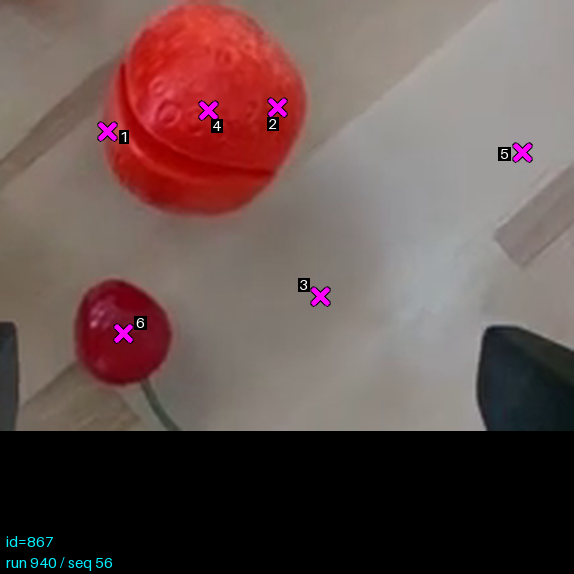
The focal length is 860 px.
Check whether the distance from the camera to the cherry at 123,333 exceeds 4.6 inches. Yep
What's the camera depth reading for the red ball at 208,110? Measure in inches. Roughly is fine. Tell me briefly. 7 inches or so.
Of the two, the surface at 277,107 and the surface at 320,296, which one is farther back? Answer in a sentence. That would be the surface at 320,296.
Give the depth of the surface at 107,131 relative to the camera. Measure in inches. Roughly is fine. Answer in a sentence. It's roughly 7 inches from the lens.
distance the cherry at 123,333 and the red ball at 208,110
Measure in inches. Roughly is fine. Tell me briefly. About 2 inches, straight-line.
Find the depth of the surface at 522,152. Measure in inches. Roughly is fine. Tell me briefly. Maybe 9 inches.
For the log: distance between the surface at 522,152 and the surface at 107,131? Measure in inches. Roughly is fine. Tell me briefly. Roughly 4 inches.
